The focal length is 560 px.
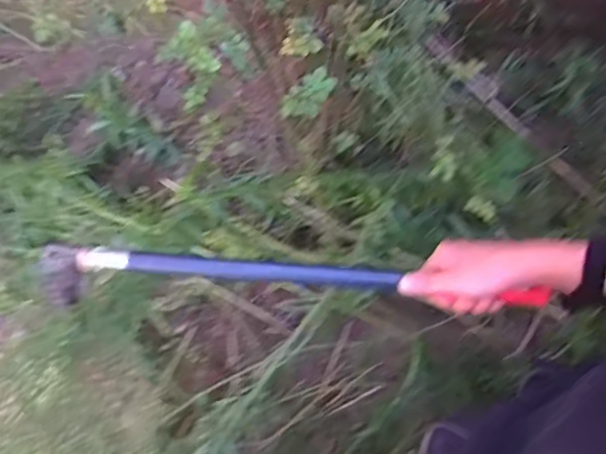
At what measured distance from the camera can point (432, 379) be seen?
1396 mm

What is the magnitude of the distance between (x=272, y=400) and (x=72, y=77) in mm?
1473

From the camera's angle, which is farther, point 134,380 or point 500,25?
point 500,25

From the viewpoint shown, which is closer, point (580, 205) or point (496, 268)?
point (496, 268)

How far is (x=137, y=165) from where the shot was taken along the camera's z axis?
1826 mm

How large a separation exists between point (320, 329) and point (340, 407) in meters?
0.229

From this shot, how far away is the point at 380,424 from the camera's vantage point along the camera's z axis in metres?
1.377

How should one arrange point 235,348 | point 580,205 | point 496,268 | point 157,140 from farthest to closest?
point 157,140 > point 235,348 > point 580,205 > point 496,268

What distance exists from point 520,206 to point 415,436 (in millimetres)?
649

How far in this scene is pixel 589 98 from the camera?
1.412 metres

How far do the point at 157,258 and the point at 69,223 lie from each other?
42.81 inches

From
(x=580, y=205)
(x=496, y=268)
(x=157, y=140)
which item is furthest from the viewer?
(x=157, y=140)

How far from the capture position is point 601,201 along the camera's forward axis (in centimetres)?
140.6

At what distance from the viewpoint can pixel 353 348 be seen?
1.499m

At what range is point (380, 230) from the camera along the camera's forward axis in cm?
104.8

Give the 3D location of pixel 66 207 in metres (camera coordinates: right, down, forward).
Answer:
(-0.654, -0.054, 1.536)

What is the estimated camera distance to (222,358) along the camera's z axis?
5.123 ft

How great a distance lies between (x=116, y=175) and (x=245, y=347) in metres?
0.753

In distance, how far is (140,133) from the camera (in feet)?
5.681

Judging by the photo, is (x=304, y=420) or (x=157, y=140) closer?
(x=304, y=420)

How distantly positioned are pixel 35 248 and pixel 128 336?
0.401 meters

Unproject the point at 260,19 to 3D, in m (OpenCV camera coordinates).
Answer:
(-0.071, -0.344, 0.920)

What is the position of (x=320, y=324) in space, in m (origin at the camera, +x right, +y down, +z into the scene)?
(0.045, 0.256, 1.461)
